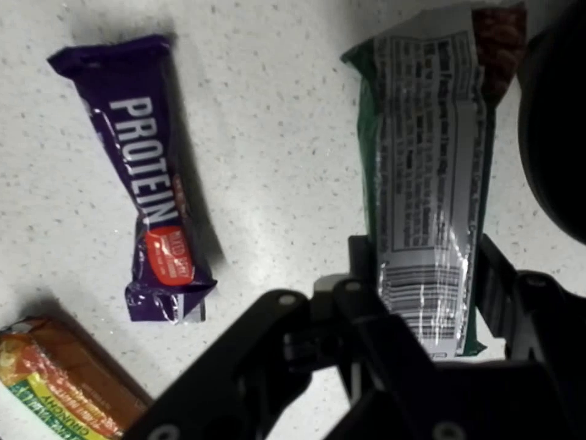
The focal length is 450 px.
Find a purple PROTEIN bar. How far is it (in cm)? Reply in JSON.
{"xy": [115, 72], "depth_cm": 19.3}
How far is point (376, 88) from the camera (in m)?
0.14
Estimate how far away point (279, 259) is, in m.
0.26
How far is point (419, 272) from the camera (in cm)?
14.9
